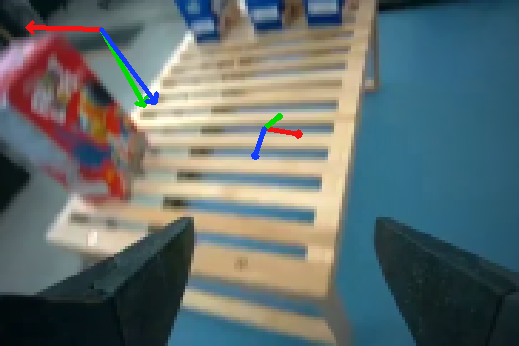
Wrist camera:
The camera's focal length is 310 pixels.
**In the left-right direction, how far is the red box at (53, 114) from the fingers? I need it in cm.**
left: 15.1

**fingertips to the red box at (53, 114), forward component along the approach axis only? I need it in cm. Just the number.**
11.6

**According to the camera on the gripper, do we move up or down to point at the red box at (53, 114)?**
up

